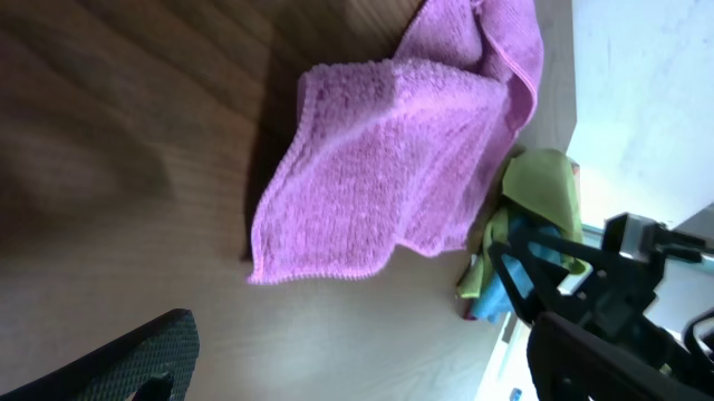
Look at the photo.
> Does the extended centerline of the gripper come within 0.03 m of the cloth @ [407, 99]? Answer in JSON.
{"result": false}
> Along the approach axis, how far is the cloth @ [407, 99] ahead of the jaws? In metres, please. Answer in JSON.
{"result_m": 0.090}
